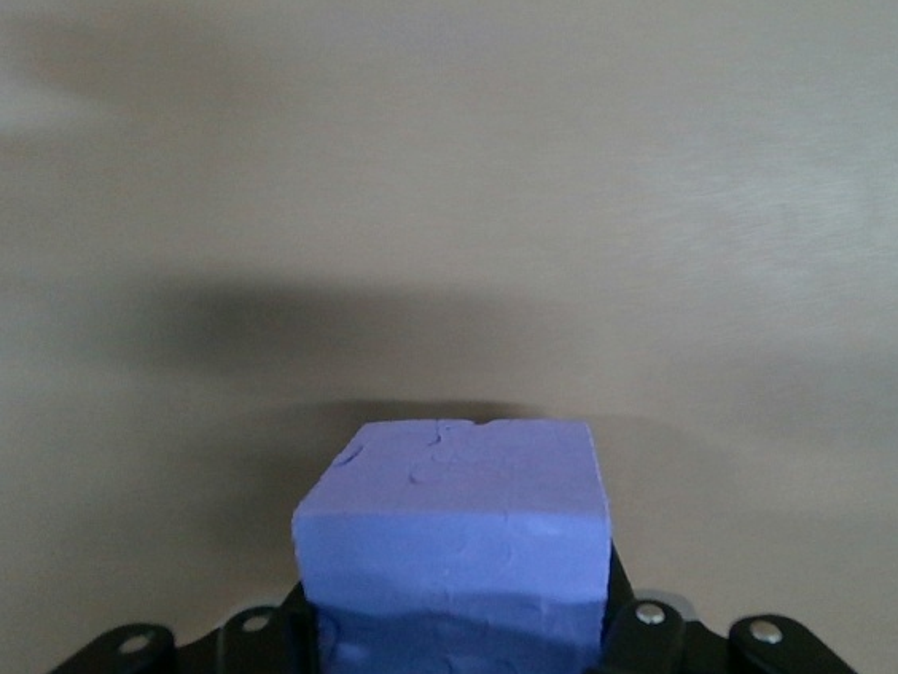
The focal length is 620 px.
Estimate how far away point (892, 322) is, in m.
0.196
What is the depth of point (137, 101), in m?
0.198
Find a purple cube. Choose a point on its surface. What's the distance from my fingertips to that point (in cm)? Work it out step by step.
Where the fingertips would meet: pixel (472, 552), depth ≈ 16.4 cm
Purple cube: pixel (454, 539), depth ≈ 11.4 cm
Ahead = object depth − fingertip depth = 11.4 − 16.4 = -5.0 cm
Right of the fingertips ≈ 0.0 cm
Down from the fingertips ≈ -2.1 cm
Straight-line distance = √(ahead² + right² + down²) = √((-5.0)² + 0.0² + (-2.1)²) = 5.4 cm
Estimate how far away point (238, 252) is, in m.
0.203
